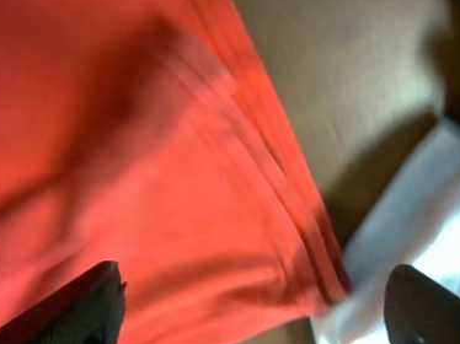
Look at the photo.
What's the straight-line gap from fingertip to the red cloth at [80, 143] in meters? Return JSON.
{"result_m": 0.123}
